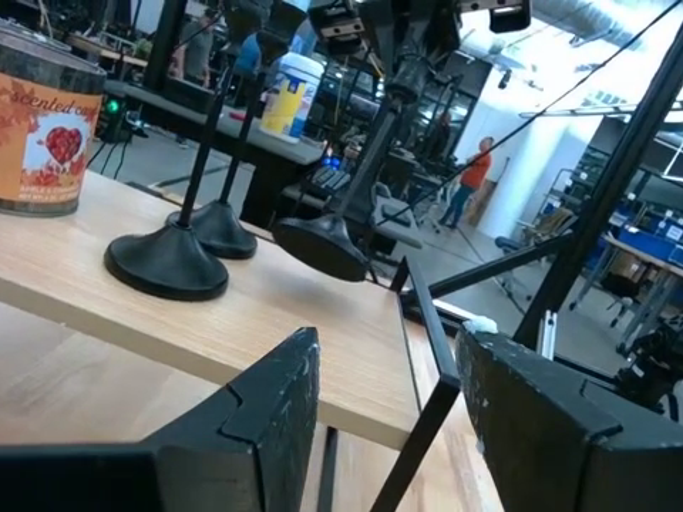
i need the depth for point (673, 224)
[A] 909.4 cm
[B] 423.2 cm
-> B
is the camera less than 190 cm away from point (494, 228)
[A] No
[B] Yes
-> A
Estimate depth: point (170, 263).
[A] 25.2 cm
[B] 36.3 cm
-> A
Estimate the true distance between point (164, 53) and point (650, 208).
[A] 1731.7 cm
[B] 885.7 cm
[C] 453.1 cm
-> C
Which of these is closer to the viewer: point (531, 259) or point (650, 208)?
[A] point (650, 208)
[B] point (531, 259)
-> B
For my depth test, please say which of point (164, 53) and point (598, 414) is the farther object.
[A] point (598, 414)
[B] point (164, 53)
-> B
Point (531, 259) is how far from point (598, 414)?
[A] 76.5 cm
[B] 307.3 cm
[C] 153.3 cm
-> A
